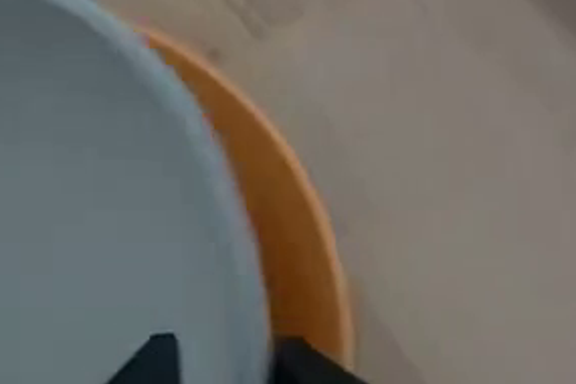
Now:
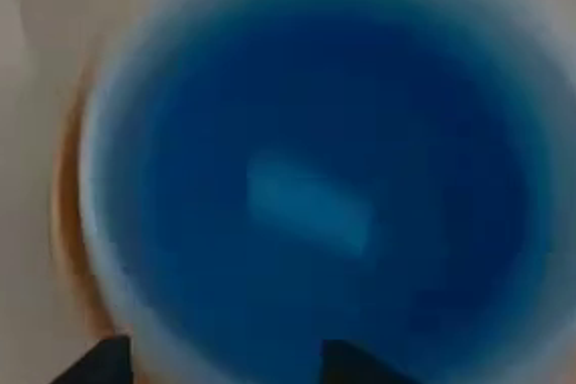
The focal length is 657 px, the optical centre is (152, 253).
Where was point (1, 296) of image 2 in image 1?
out of view
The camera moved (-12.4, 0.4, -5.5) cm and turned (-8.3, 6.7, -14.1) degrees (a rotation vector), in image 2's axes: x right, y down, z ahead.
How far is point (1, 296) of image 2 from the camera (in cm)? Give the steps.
In image 1: out of view, so can't triangulate
Estimated depth ≈ 25.9 cm
